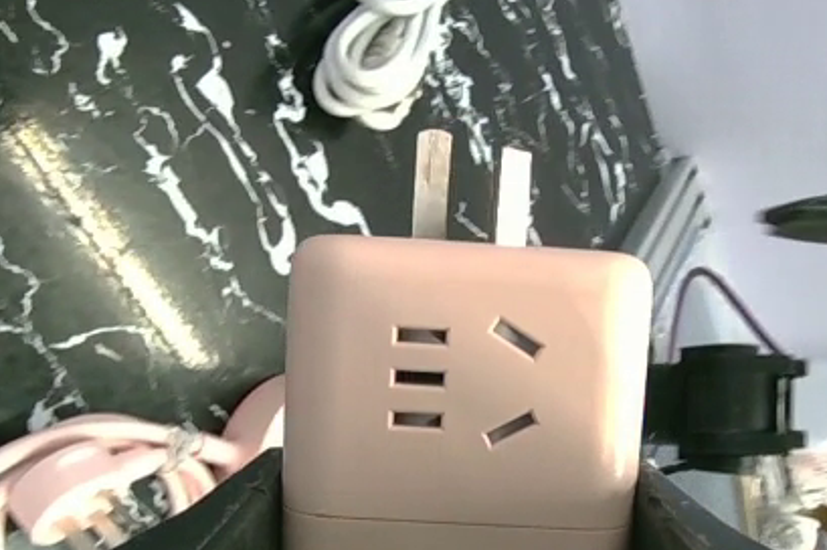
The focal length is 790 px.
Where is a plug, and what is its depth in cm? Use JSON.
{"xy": [466, 377], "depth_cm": 11.7}
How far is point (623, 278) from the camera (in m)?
0.117
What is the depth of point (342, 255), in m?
0.116
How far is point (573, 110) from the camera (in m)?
0.598
